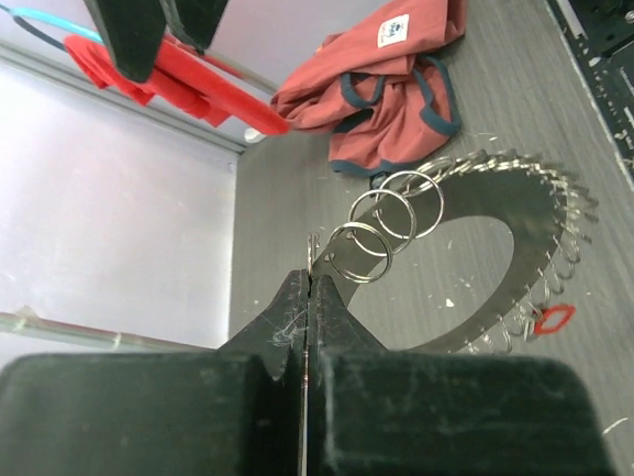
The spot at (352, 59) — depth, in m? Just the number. 0.582
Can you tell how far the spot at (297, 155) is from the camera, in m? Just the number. 0.804
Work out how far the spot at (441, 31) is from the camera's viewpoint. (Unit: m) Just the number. 0.517
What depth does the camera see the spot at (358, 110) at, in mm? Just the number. 595
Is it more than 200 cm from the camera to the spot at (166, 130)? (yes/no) no
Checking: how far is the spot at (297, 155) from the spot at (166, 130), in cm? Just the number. 36.6
